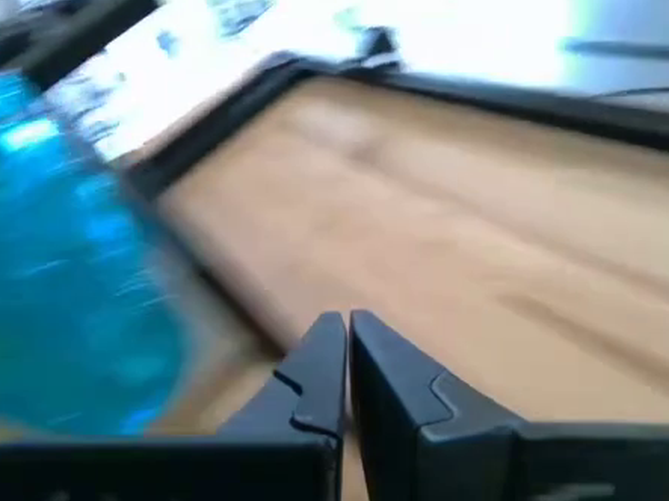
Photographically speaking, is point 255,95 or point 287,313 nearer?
point 287,313

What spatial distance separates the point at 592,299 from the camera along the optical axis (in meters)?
0.27

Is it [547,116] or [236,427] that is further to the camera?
[547,116]

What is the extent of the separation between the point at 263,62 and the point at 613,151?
1.561 ft

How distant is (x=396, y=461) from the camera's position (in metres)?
0.07

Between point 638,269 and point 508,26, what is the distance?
7.386 feet

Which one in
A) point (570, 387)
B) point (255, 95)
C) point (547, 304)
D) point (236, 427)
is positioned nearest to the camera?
point (236, 427)

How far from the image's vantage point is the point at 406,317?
31.2 centimetres

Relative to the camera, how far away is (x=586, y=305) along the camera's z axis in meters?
0.27

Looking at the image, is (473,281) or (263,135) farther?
(263,135)

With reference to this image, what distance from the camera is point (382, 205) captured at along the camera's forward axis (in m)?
0.39

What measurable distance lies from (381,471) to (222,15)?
8.711ft

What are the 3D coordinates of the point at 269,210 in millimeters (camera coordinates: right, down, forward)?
(-61, -37, 455)

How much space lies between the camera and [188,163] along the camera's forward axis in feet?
1.88

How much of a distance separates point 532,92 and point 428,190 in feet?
0.38

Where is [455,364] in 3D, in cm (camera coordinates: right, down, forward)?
(6.7, 6.4, 27.9)

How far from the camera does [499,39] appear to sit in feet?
7.14

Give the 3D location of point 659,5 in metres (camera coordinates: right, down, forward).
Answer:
(1.188, -0.903, 1.870)

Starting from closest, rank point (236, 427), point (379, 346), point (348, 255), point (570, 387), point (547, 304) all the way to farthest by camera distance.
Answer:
point (236, 427) → point (379, 346) → point (570, 387) → point (547, 304) → point (348, 255)

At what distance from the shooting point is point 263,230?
436 millimetres

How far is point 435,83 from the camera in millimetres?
463

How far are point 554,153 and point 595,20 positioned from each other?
200.3 cm

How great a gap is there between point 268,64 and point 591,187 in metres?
0.46
